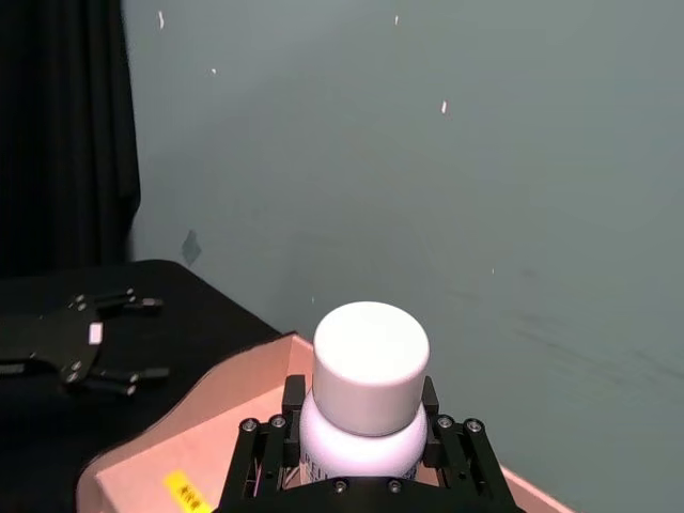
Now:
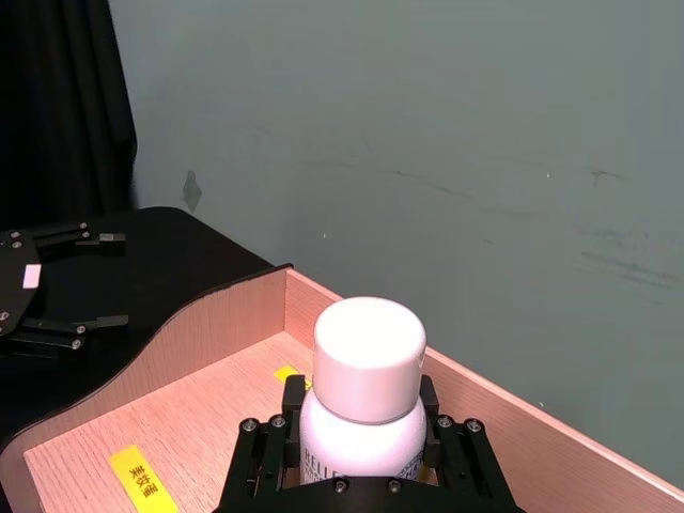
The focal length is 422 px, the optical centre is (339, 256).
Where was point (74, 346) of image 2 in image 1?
[129, 392]
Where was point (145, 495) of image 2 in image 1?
[192, 508]
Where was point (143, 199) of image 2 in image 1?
[141, 251]
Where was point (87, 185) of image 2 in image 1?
[90, 235]
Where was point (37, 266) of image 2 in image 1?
[99, 325]
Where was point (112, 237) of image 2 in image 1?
[153, 302]
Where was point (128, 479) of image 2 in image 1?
[178, 495]
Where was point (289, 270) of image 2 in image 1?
[294, 337]
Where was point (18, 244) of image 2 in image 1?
[83, 306]
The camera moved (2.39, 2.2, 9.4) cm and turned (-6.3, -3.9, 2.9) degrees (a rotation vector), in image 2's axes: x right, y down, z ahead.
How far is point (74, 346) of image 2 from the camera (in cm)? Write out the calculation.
Same point in image 1: (129, 392)
Lens distortion: small
Corrected for the turn = (129, 392) rotated by (6.3, 3.9, -2.9) degrees = (175, 348)
Disparity in x = 175 − 74 = 101 px
Pixels from centre = 175 − 339 = -164 px
Depth = (focal length × move right − pixels from centre × move ahead) / disparity = (422 × 2.39 − (-164) × 9.4) / 101 = (1008.58 − (-1541.6)) / 101 = 2550.18 / 101 = 25.2 cm
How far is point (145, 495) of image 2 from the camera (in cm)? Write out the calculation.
Same point in image 1: (192, 508)
Lens distortion: small
Corrected for the turn = (192, 508) rotated by (6.3, 3.9, -2.9) degrees = (242, 450)
Disparity in x = 242 − 145 = 97 px
Pixels from centre = 242 − 339 = -97 px
Depth = (focal length × move right − pixels from centre × move ahead) / disparity = (422 × 2.39 − (-97) × 9.4) / 97 = (1008.58 − (-911.8)) / 97 = 1920.38 / 97 = 19.8 cm
